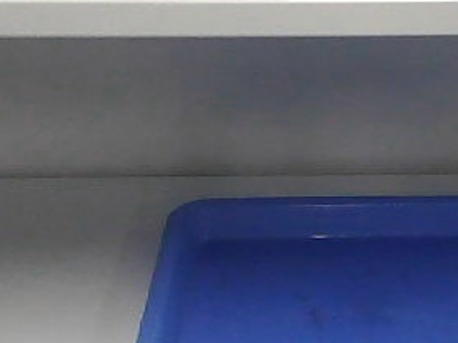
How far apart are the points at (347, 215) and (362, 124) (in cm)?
14.6
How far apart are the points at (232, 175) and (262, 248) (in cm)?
15.6
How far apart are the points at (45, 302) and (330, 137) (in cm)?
33.6
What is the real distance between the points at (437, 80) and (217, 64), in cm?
22.0
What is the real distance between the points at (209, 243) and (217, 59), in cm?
19.6
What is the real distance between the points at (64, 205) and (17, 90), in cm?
13.0
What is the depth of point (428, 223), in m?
0.733
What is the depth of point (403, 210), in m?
0.734
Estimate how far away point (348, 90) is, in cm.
83.1
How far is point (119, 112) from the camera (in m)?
0.825
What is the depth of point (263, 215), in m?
0.731
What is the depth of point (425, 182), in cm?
83.3
